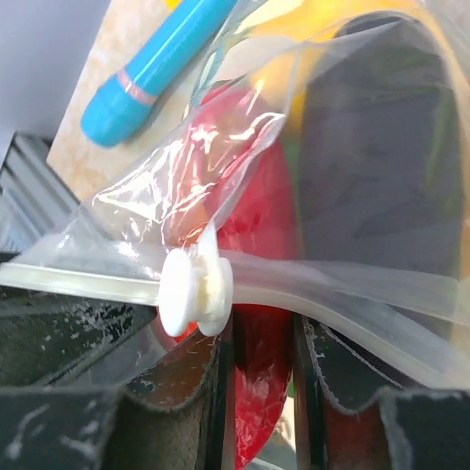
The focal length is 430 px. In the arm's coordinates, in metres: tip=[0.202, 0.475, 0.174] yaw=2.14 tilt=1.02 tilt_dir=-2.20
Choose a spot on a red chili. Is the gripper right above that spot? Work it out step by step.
Red chili: pixel (263, 240)
Going straight down, the gripper lands at: (269, 302)
Offset right in the image ≈ 0.018 m
Offset up in the image ≈ 0.019 m
Image right, in the arm's axes = (cos(yaw), sin(yaw)) = (cos(2.14), sin(2.14)) = (-0.539, 0.842)
Image up, in the arm's axes = (-sin(yaw), cos(yaw)) = (-0.842, -0.539)
Move = offset right * image right + offset up * image up = 0.018 * (-0.539, 0.842) + 0.019 * (-0.842, -0.539) = (-0.026, 0.005) m
Target = tip + move = (0.202, 0.475) + (-0.026, 0.005) = (0.176, 0.480) m
Distance to move = sqrt((-0.026)^2 + 0.005^2) = 0.026 m
Lined up (within 0.02 m)? 0.026 >= 0.02, so no
